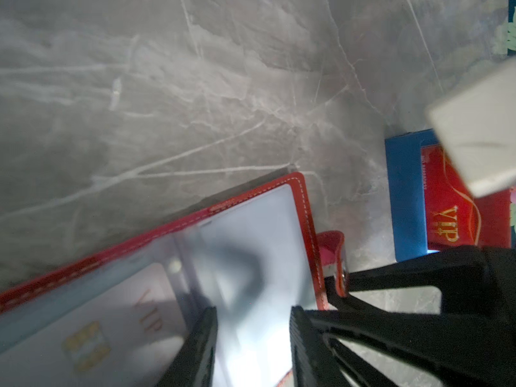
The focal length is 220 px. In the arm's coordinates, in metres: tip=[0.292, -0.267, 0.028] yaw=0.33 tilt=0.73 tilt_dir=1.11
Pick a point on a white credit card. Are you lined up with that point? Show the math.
White credit card: at (115, 343)
Where the gripper would land if lowered straight down: (254, 319)
Gap right in the picture: about -0.051 m
Gap up in the picture: about 0.000 m
Picture right, in the arm's axes = (cos(yaw), sin(yaw)) = (cos(0.33), sin(0.33)) = (0.946, 0.324)
Picture up, in the arm's axes = (-sin(yaw), cos(yaw)) = (-0.324, 0.946)
Move = gap right * picture right + gap up * picture up = -0.051 * (0.946, 0.324) + 0.000 * (-0.324, 0.946) = (-0.048, -0.017) m
New position = tip + move = (0.292, -0.267) + (-0.048, -0.017) = (0.244, -0.284) m
Distance to move = sqrt((-0.048)^2 + (-0.017)^2) = 0.051 m
Lined up (within 0.02 m)? 0.051 >= 0.02, so no
